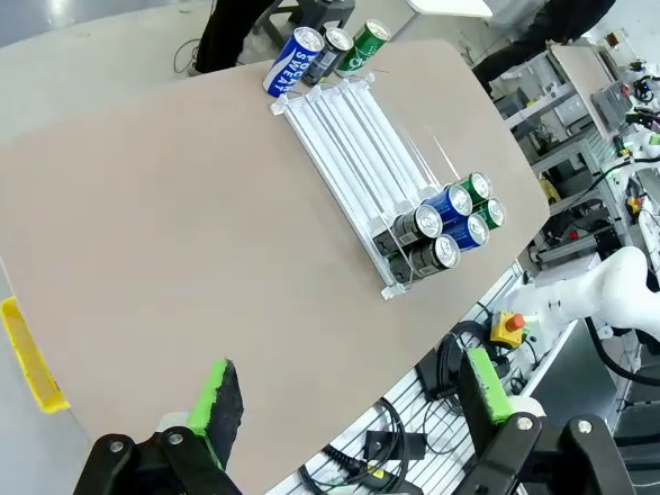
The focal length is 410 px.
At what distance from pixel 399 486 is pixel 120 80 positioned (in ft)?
5.647

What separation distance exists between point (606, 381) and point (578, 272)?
3.784 ft

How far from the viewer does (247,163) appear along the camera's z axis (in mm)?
610

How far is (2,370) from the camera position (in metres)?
0.975

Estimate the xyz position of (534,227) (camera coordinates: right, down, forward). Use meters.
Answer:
(0.536, -0.052, 0.978)

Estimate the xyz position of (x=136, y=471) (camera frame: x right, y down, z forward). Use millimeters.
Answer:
(-54, 63, 94)

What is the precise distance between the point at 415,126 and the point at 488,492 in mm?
842

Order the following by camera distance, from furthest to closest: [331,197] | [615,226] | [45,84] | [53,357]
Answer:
[615,226] → [45,84] → [331,197] → [53,357]

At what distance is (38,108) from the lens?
1245 millimetres

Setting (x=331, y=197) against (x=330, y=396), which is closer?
(x=330, y=396)

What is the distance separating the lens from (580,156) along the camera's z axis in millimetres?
2650

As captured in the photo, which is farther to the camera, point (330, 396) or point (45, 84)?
point (45, 84)

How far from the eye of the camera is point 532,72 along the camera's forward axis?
11.268ft

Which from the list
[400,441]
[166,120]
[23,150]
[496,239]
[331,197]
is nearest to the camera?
[23,150]

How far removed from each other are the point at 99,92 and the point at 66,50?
0.976ft

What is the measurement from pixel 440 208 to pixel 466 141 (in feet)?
1.283

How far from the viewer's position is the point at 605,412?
1.066m

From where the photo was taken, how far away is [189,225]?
0.538m

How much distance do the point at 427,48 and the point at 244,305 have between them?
0.834 meters

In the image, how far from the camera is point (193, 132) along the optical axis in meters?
0.578

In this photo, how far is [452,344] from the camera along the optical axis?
35.35 inches

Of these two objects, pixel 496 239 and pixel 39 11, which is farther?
pixel 39 11

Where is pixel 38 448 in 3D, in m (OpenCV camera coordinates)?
(-0.937, 0.651, 0.961)
